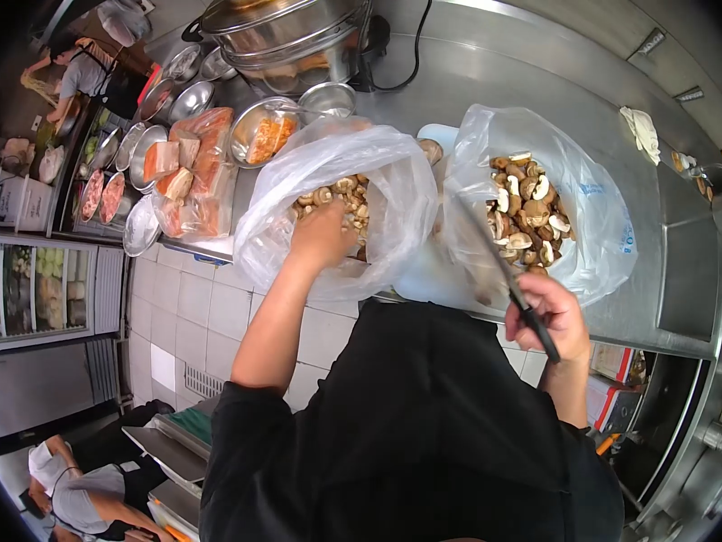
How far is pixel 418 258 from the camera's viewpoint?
1.514ft

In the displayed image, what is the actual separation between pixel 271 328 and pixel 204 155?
0.385 metres

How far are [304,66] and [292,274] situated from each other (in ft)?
1.303

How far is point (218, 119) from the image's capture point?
1.583 feet

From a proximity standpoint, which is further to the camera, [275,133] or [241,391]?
[275,133]

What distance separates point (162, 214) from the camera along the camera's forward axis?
0.463 m

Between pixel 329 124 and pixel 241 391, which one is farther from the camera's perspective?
pixel 329 124

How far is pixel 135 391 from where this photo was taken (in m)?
1.723

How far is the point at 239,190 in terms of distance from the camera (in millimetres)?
571

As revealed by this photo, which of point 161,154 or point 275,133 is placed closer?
point 161,154

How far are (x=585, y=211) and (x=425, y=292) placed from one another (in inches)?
11.74

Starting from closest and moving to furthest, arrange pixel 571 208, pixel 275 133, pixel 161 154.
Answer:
pixel 571 208, pixel 161 154, pixel 275 133

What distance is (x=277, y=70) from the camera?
433 millimetres

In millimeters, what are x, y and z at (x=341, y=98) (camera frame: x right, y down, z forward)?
(-42, -342, 472)

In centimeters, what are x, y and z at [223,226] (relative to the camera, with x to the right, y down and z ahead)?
(-29.2, -9.5, 53.5)

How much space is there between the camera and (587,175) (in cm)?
28.8

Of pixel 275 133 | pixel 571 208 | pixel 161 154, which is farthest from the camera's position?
pixel 275 133

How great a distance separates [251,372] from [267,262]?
0.177 meters

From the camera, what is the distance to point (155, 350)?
169.8 cm

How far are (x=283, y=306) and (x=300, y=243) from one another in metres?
0.092

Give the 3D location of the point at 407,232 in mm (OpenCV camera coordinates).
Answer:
(68, -56, 398)

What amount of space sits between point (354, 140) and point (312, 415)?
321 mm

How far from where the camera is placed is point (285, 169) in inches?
12.65
